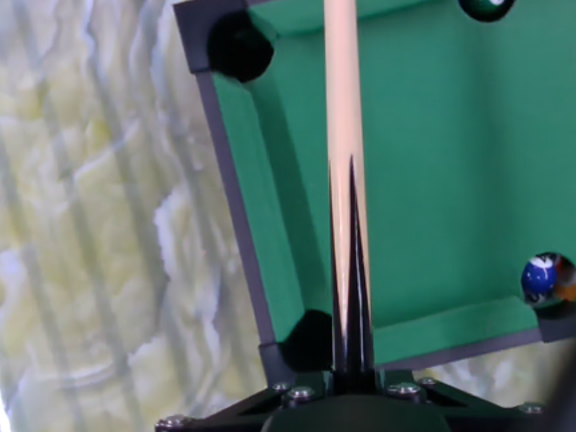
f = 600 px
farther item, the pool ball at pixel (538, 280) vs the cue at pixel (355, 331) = The pool ball.
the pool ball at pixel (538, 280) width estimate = 2.0 cm.
